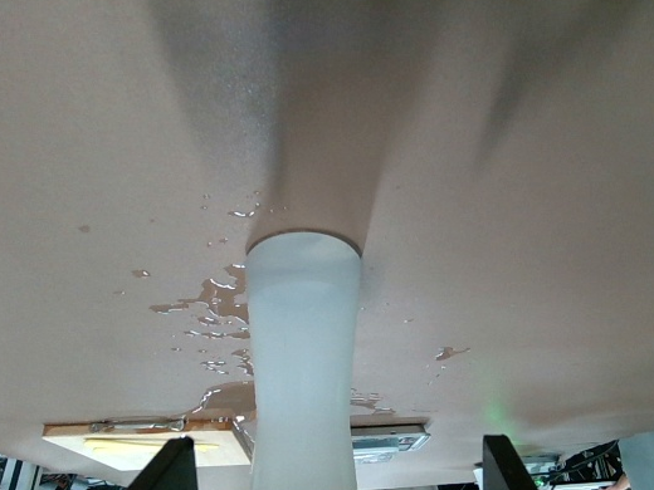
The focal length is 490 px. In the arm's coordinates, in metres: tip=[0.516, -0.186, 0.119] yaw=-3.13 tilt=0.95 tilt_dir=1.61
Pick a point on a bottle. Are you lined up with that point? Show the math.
Bottle: at (299, 413)
Going straight down, the gripper lands at: (335, 155)
Gap right in the image ≈ -0.023 m
Gap up in the image ≈ -0.072 m
Image right, in the arm's axes = (cos(yaw), sin(yaw)) = (cos(-3.13), sin(-3.13)) = (-1.000, -0.012)
Image up, in the arm's axes = (-sin(yaw), cos(yaw)) = (0.012, -1.000)
Move = gap right * image right + gap up * image up = -0.023 * (-1.000, -0.012) + (-0.072) * (0.012, -1.000) = (0.022, 0.072) m
Goal = tip + move = (0.516, -0.186) + (0.022, 0.072) = (0.538, -0.114) m
Length of the move = sqrt(0.022^2 + 0.072^2) = 0.075 m
Lined up (within 0.02 m)? 0.075 >= 0.02, so no
